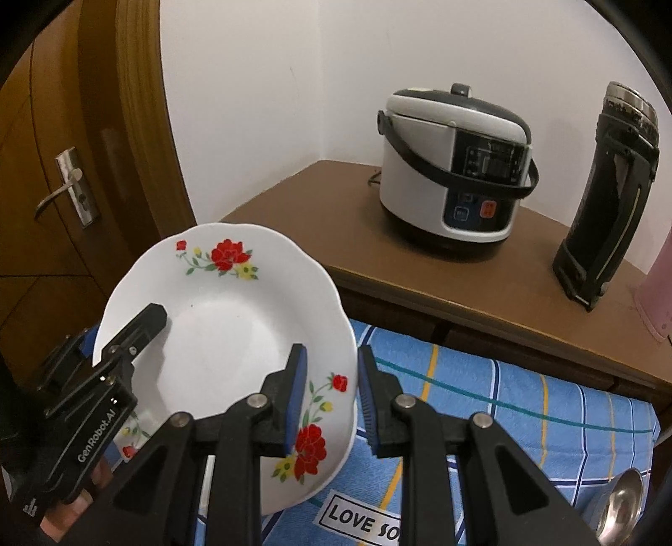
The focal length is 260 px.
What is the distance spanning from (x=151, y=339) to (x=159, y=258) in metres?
0.055

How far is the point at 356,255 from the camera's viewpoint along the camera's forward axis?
1.067 feet

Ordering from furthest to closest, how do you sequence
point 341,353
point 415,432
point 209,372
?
point 209,372 > point 341,353 > point 415,432

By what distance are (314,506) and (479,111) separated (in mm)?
403

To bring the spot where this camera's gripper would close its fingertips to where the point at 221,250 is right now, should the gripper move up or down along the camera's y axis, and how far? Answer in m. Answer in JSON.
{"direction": "up", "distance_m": 0.060}

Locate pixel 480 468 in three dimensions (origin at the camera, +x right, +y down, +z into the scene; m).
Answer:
(0.042, 0.050, 0.048)

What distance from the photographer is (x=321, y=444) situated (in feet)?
0.351

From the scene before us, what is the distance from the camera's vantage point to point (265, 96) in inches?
14.72

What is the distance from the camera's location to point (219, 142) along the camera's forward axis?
13.21 inches

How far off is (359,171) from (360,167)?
0.113 feet

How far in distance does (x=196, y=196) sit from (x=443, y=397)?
0.420m

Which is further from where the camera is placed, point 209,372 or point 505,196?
point 505,196

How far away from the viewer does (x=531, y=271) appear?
0.975ft

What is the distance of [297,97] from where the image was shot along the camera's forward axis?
451 millimetres

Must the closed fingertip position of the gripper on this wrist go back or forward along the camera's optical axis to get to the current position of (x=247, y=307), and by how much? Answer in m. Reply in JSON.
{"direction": "forward", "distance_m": 0.028}

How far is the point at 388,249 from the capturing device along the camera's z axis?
333mm

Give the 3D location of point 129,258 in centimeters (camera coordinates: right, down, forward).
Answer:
(-42.1, -6.0, 42.6)

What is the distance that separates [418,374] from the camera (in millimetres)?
249

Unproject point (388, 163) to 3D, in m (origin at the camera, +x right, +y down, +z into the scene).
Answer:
(0.080, -0.163, 0.303)

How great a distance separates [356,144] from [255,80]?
1.023 feet

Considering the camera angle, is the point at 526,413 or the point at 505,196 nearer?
the point at 526,413

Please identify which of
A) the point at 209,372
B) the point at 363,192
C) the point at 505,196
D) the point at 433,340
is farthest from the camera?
the point at 363,192

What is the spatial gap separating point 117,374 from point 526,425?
13.83 inches

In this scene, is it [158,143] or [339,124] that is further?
[339,124]

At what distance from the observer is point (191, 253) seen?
0.154 metres

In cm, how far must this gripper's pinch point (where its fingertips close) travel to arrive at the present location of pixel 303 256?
5.7

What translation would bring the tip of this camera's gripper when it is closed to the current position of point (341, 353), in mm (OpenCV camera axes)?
(6, -5, -8)
